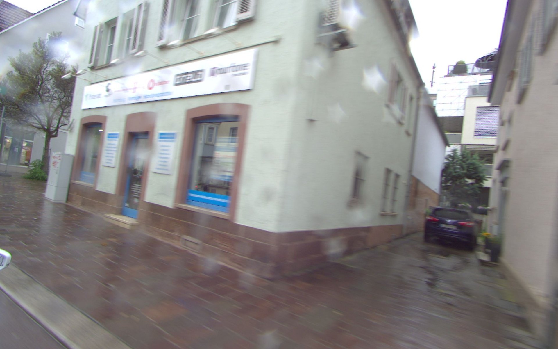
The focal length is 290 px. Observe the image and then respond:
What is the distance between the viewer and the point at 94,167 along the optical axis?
9543 millimetres

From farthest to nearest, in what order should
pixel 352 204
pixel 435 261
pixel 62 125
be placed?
pixel 62 125 > pixel 435 261 > pixel 352 204

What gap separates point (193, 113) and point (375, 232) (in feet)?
20.0

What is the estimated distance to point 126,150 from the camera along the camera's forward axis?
24.0 feet

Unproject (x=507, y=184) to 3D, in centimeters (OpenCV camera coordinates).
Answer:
(669, 7, 842)

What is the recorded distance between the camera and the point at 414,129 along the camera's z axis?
39.0 ft

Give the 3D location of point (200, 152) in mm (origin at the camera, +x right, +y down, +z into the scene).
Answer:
(-1729, -615, 6188)

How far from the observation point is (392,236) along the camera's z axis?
10365mm

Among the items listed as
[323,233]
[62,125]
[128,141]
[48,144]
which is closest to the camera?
[323,233]

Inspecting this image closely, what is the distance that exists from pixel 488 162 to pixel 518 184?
67.3ft

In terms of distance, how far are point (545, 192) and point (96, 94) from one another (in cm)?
1069

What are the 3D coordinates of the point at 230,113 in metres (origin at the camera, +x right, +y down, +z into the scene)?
(-0.92, -1.21, 5.24)

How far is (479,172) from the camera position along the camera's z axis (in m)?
19.6

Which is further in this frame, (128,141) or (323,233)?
(128,141)

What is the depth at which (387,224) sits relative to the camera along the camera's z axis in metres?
9.66

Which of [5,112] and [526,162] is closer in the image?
[526,162]

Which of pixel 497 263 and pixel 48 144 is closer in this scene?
pixel 497 263

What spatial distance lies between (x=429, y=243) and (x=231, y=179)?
9.03 m

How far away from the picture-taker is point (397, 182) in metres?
10.6

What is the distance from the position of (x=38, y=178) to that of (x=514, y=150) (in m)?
20.9

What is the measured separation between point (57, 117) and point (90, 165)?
9.14 metres

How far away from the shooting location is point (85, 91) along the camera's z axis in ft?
29.4

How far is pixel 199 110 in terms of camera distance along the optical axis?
5.73 meters
